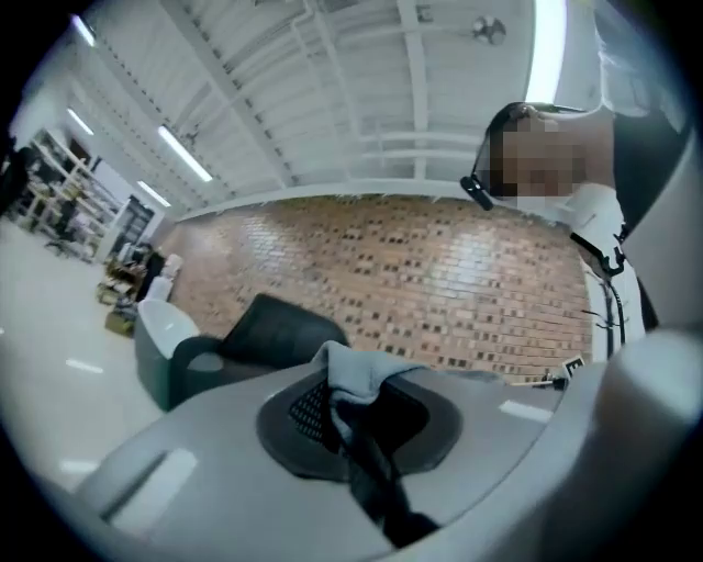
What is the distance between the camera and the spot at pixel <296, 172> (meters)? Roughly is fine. around 2.08 meters
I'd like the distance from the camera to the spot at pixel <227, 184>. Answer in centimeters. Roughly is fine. around 253 centimeters
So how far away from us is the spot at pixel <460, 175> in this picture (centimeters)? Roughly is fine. around 144 centimeters
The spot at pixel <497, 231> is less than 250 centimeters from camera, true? yes
